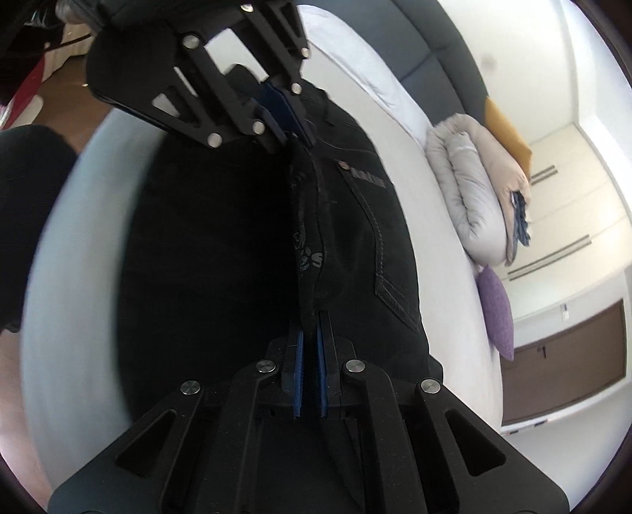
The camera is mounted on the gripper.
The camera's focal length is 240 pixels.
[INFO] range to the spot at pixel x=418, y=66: 926 mm
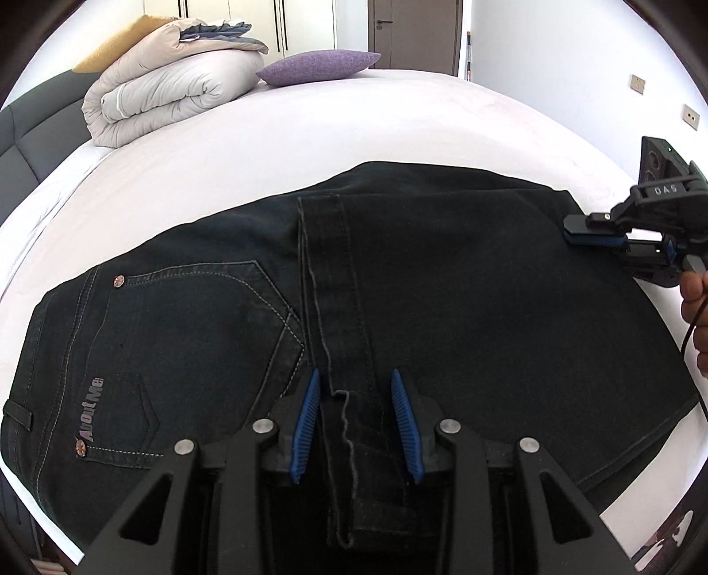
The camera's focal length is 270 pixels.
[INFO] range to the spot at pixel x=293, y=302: 141 mm
